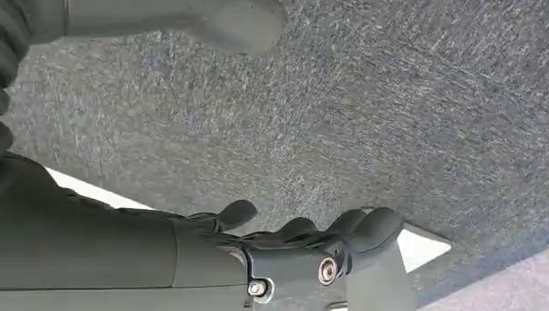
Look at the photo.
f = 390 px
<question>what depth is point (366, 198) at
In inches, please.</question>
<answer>I'd estimate 43.9 inches.</answer>
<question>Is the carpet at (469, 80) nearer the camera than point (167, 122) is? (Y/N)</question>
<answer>Y</answer>
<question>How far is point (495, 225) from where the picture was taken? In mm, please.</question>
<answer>The camera is 1087 millimeters from point (495, 225).</answer>
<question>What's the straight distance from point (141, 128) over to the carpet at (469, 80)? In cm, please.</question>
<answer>The distance is about 83.0 centimeters.</answer>
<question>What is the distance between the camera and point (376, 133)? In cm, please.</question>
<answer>The depth is 93.1 centimeters.</answer>
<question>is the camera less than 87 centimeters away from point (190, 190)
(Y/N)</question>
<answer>N</answer>
